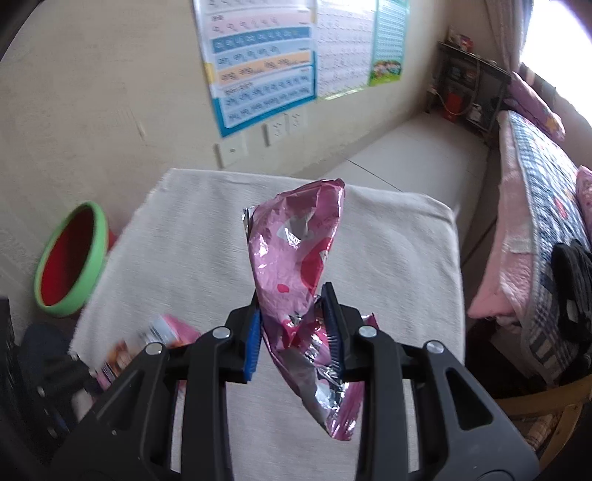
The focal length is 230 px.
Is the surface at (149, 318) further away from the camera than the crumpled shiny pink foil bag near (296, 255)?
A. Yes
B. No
A
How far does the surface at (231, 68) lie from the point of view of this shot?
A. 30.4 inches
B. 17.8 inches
B
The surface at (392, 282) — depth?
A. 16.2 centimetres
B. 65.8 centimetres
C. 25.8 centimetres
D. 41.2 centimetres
C
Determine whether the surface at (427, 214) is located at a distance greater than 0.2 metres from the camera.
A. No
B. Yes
B
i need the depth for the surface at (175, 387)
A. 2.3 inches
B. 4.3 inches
A
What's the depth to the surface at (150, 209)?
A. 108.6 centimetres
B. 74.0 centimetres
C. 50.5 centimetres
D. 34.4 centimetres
D
